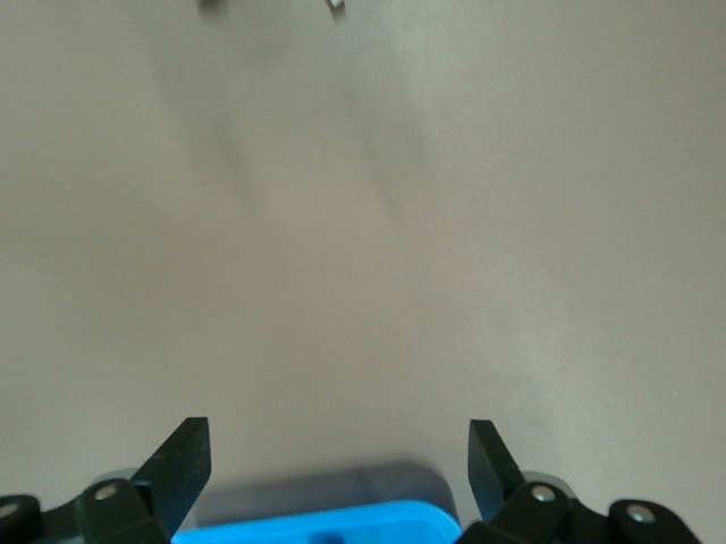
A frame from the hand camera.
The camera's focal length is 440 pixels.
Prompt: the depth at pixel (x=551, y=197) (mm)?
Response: 290 millimetres, roughly.

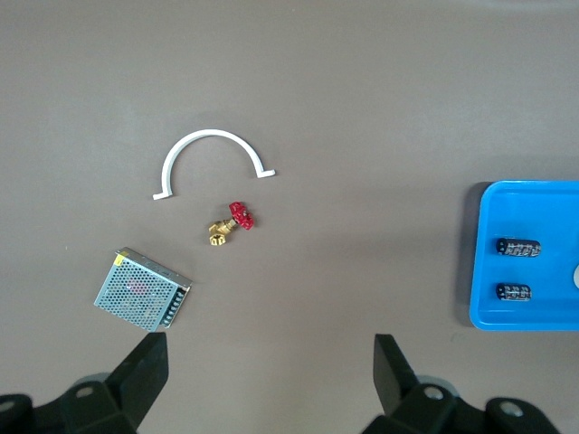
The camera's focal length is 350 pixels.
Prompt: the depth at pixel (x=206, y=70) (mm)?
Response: 558 millimetres, roughly.

